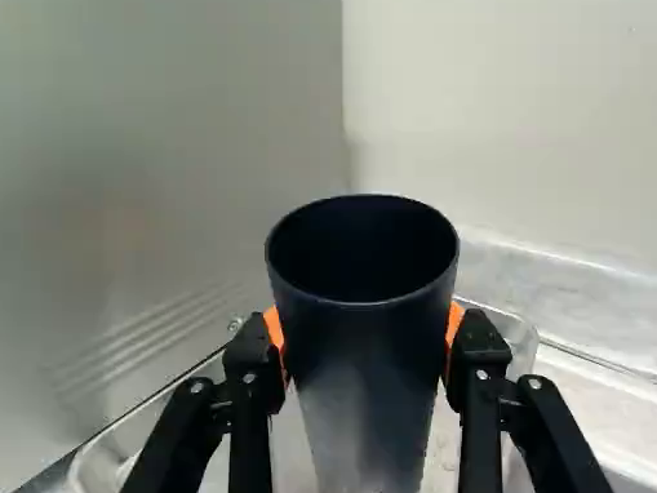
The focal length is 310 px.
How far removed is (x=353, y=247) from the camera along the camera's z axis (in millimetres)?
174

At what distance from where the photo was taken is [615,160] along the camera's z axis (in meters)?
0.250

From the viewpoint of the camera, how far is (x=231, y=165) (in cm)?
25.2

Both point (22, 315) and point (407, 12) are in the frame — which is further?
point (407, 12)

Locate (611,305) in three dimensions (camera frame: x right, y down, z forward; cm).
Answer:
(27.3, 5.7, 27.0)

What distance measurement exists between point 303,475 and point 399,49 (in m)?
0.410

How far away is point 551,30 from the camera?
247 millimetres

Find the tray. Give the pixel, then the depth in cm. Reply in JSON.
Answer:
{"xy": [523, 332], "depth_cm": 29.1}

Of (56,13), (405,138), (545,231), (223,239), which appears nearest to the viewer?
(56,13)

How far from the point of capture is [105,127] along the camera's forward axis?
0.602ft

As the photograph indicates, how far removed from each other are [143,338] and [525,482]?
290 millimetres

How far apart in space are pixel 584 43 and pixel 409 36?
0.549 feet

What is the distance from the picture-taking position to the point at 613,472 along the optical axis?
0.197m

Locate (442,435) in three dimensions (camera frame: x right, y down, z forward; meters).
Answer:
(0.088, 0.147, 0.234)

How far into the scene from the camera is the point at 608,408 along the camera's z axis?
9.23 inches

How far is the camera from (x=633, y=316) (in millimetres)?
260

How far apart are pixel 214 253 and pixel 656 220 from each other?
38.8 centimetres

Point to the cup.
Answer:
(364,423)

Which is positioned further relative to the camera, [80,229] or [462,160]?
[462,160]
